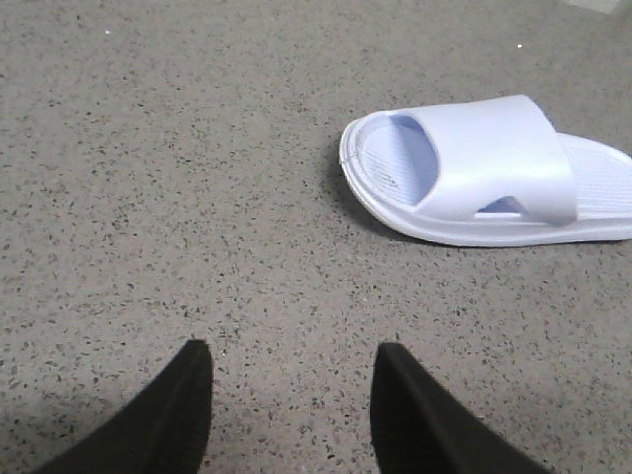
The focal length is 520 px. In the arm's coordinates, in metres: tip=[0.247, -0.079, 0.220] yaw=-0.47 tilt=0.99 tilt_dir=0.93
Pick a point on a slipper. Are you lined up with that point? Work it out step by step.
Slipper: at (479, 173)
Where the gripper would land, going straight down: (213, 469)
Error right in the picture ≈ 0.120 m
Error up in the picture ≈ 0.147 m
Picture right, in the arm's axes = (cos(yaw), sin(yaw)) = (cos(-0.47), sin(-0.47)) = (0.892, -0.453)
Picture up, in the arm's axes = (-sin(yaw), cos(yaw)) = (0.453, 0.892)
Move = error right × picture right + error up × picture up = 0.120 × (0.892, -0.453) + 0.147 × (0.453, 0.892) = (0.174, 0.077) m
Target = tip + move = (0.247, -0.079) + (0.174, 0.077) = (0.421, -0.002) m
Distance to move = √(0.174² + 0.077²) = 0.190 m
Lined up (within 0.02 m)? 0.190 ≥ 0.02, so no
